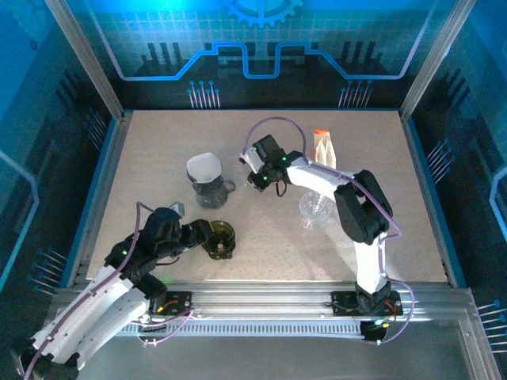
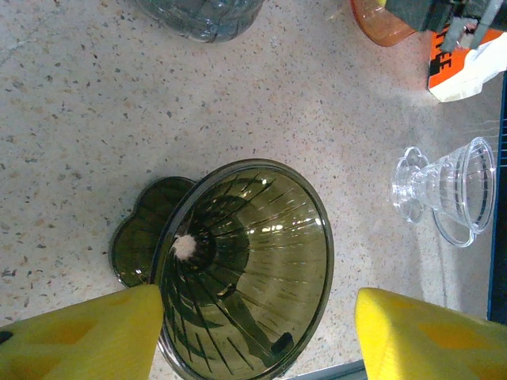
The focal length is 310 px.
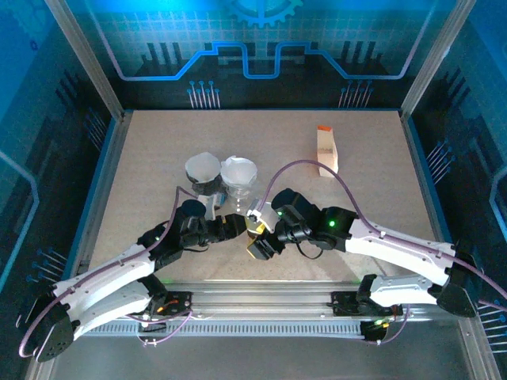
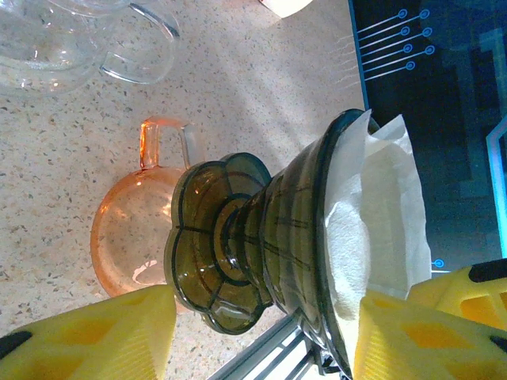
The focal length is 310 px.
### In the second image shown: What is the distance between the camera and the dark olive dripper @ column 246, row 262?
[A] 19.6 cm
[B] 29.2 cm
[A] 19.6 cm

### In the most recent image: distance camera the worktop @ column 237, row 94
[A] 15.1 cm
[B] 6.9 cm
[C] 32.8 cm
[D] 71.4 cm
[C] 32.8 cm

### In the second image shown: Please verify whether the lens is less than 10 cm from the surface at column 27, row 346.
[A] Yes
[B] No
[A] Yes

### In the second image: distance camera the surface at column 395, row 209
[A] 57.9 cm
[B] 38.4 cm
[B] 38.4 cm

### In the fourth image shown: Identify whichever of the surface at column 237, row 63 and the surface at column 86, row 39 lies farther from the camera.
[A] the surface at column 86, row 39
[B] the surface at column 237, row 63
[B] the surface at column 237, row 63

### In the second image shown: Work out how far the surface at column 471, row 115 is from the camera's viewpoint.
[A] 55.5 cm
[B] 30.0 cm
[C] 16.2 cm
[A] 55.5 cm

